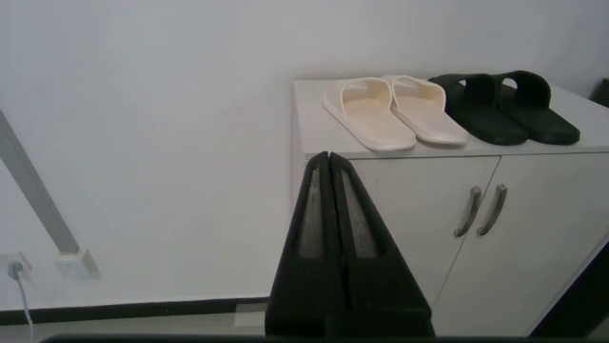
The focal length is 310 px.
Question: I'd like to know the distance between the surface at [66, 141] and the cabinet at [418, 191].
A) 23.1 in
B) 14.6 in
Answer: A

Question: Is the surface at [22, 166] further away from the camera than the cabinet at [418, 191]?
A) Yes
B) No
Answer: A

Question: Which is closer to where the photo was taken from, the surface at [461, 270] or the surface at [235, 231]?
A) the surface at [235, 231]
B) the surface at [461, 270]
Answer: B

Question: Looking from the camera, how much further away is the surface at [113, 222] than the surface at [66, 141]?
A) 4.1 in
B) 1.6 in
C) 1.0 in
D) 2.5 in
Answer: A

Question: Give me the range from the camera to the surface at [531, 57].
A) 22.2 in
B) 44.1 in
C) 11.2 in
Answer: A

Question: how far away is the surface at [460, 256] from the camera in this shot
A) 17.6 in
B) 1.8 in
C) 3.8 in
D) 8.2 in
Answer: A

Question: Work out how far the surface at [460, 256] is from the surface at [235, 231].
A) 17.8 in
B) 25.9 in
Answer: A

